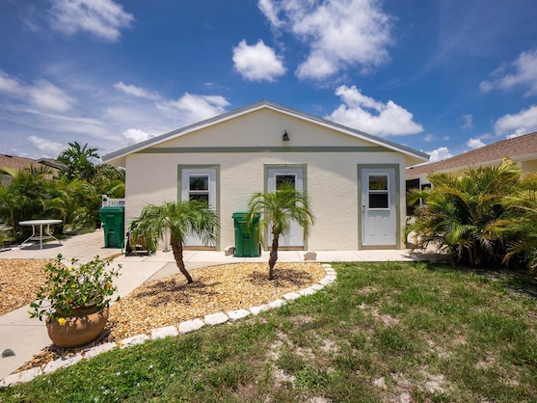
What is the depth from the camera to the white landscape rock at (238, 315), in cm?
359.0
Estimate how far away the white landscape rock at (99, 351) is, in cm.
280.2
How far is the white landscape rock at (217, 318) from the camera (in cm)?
344.1
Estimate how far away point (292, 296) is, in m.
4.207
